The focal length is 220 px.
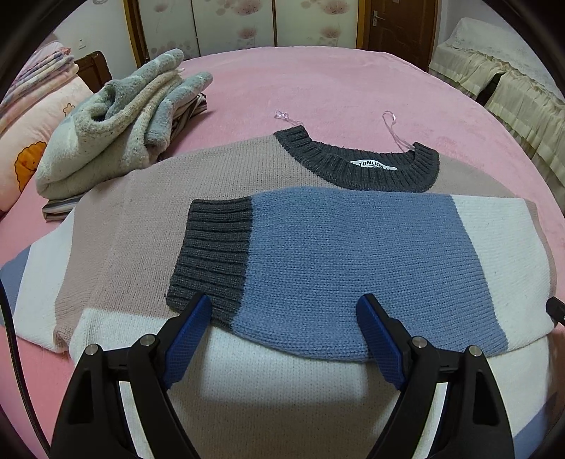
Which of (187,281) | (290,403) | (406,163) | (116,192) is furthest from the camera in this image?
(406,163)

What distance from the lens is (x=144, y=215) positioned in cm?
14.3

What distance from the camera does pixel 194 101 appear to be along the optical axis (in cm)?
27.6

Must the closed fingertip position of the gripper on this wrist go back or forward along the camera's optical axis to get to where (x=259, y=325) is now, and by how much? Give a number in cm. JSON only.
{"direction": "back", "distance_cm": 2.9}

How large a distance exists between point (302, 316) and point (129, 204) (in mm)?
161

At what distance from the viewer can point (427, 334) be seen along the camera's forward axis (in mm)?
89

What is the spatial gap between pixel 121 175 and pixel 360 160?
0.231 metres

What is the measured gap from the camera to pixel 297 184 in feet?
0.529

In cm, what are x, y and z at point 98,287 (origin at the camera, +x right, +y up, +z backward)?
(-13.0, -3.4, -11.1)

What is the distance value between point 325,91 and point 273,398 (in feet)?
1.295

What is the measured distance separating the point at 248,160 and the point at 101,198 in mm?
147

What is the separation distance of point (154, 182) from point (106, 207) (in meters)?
0.054

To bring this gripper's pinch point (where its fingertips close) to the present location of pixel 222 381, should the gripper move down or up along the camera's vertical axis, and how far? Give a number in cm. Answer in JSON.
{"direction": "down", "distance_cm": 3.5}

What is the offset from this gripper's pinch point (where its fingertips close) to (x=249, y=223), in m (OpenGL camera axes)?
(-0.020, 0.045, -0.006)

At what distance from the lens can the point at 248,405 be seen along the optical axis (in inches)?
3.20

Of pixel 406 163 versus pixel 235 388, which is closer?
pixel 235 388

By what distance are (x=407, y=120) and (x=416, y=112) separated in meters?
0.056

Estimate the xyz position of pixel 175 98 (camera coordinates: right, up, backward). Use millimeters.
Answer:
(-123, 163, -190)

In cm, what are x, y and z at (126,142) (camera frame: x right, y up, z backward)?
(-14.8, 9.2, -15.4)

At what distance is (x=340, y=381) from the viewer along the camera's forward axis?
0.087 meters

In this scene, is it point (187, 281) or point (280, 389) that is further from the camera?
point (187, 281)

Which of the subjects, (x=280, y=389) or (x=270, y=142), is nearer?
(x=280, y=389)

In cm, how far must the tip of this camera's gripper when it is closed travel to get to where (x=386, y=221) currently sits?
8.5

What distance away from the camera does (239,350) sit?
9.7 cm

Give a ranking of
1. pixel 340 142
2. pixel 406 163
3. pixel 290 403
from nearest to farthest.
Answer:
1. pixel 290 403
2. pixel 406 163
3. pixel 340 142

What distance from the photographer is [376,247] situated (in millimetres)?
124

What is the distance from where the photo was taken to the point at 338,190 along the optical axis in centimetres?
15.1
